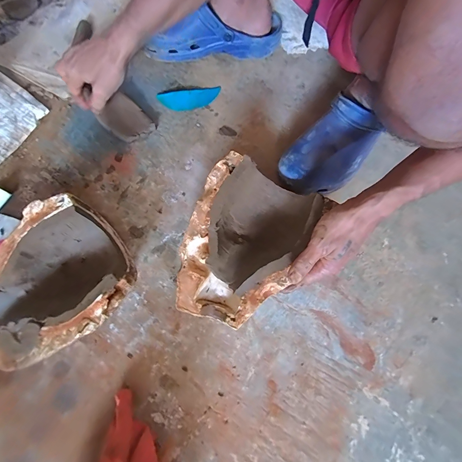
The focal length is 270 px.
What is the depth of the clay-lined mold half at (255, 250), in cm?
39.2
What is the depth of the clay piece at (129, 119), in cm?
49.8
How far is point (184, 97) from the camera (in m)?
0.519
